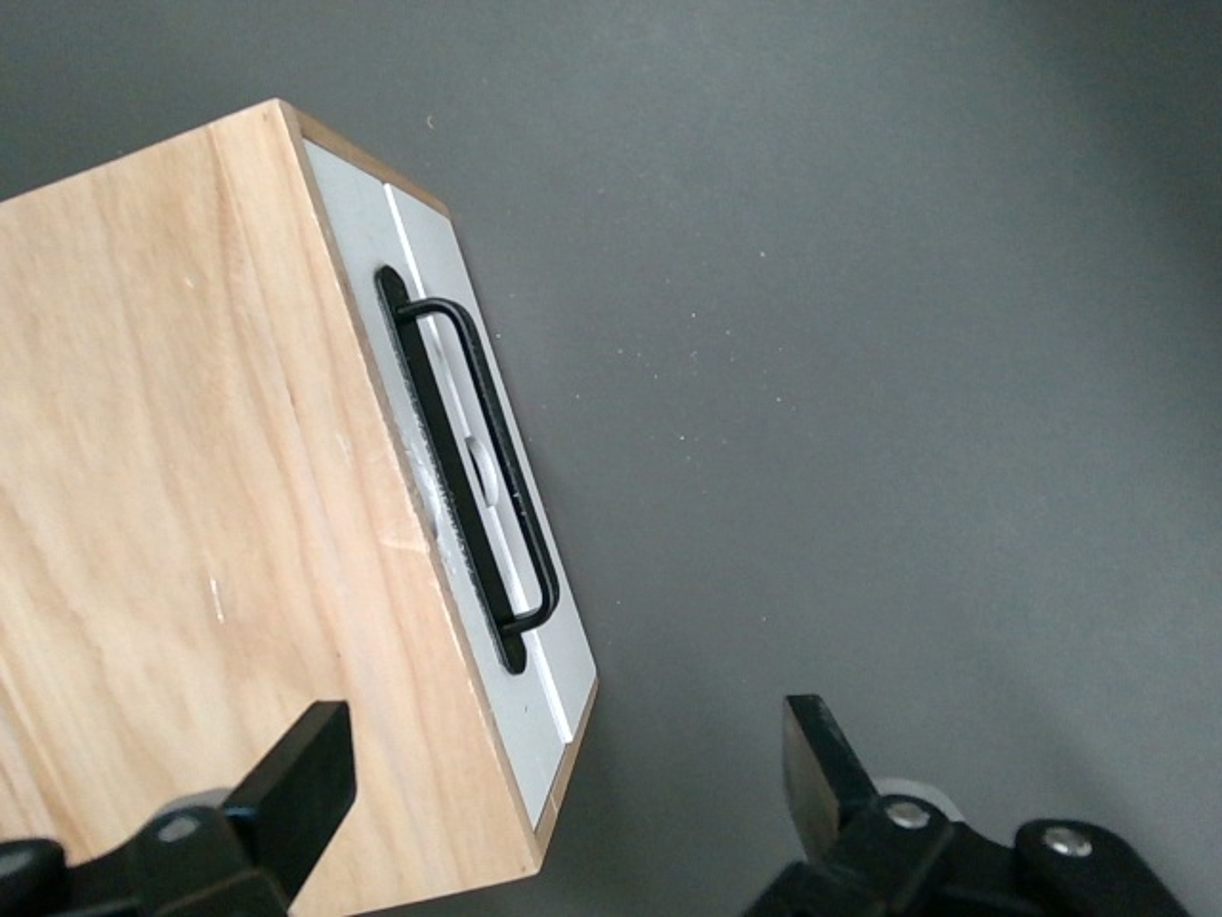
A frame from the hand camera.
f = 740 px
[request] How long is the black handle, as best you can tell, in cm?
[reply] 16.6 cm
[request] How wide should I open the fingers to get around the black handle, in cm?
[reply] 3.6 cm
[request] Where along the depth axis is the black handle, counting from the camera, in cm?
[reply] 36.1 cm
